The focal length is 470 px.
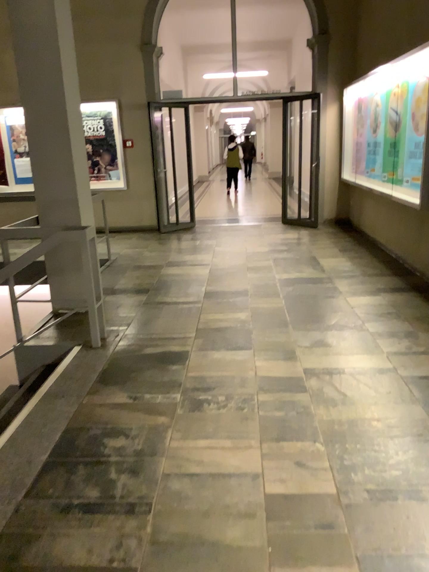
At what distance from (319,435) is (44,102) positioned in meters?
3.30

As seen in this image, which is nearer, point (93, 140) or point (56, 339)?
point (56, 339)

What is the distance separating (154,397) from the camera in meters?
2.79

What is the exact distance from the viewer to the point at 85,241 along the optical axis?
352 cm

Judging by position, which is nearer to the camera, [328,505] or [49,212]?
[328,505]

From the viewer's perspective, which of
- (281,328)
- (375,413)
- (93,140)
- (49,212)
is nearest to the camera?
(375,413)

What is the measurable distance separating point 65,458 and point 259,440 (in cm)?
95

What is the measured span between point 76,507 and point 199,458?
0.58 m

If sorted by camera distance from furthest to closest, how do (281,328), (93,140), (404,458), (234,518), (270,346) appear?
(93,140) → (281,328) → (270,346) → (404,458) → (234,518)

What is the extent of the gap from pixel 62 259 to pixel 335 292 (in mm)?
2515

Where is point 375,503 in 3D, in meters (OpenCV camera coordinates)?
(0.65, 0.90, 1.90)

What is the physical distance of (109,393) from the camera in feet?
9.43

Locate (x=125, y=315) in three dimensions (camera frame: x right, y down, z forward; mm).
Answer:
(-775, 310, 4141)

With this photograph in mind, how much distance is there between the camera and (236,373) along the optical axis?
306 centimetres

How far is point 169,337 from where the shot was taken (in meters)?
3.68

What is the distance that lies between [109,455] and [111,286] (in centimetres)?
279

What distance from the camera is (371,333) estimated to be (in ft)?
11.8

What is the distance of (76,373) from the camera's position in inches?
125

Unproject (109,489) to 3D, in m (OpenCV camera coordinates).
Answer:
(-0.45, 0.91, 2.05)

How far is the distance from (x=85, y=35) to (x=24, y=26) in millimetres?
748

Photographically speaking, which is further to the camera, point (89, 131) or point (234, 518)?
point (89, 131)

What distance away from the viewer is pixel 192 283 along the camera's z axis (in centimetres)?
492

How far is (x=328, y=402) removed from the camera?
2.65 m
